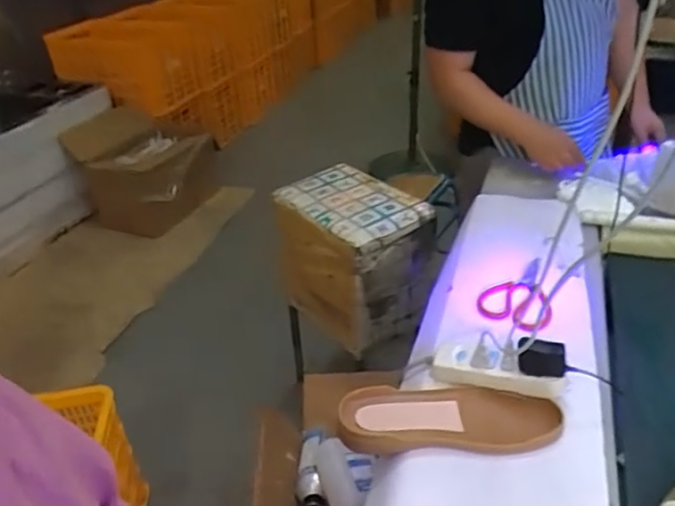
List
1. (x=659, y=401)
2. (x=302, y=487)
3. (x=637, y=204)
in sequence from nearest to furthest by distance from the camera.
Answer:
(x=659, y=401) < (x=637, y=204) < (x=302, y=487)

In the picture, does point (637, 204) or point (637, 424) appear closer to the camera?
point (637, 424)

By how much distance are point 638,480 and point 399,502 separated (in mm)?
293

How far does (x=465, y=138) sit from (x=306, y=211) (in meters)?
0.437

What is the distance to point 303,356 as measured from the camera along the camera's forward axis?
1.682m

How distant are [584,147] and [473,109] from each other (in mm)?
288

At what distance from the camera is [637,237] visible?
1017mm

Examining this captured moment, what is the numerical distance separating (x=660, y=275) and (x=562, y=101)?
449mm

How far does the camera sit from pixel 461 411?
2.424ft

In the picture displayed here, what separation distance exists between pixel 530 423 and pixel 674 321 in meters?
0.421

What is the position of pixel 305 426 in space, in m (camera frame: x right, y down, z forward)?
(-0.079, 0.432, 1.422)

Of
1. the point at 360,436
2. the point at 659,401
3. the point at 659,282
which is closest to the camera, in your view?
the point at 360,436

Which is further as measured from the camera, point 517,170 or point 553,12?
point 517,170

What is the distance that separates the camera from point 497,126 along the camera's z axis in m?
1.467

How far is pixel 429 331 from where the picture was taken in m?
0.972

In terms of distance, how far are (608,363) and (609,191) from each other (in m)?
0.389

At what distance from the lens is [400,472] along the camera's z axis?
67.4cm

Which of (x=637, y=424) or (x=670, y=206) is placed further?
(x=670, y=206)

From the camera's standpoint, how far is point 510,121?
55.43 inches

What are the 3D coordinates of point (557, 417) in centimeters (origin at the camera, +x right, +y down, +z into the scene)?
(27.5, 20.5, 70.2)

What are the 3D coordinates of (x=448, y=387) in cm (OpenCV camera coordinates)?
(15.0, 18.2, 76.1)

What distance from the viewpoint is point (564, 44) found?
3.980 feet

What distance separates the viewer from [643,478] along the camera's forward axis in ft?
2.219
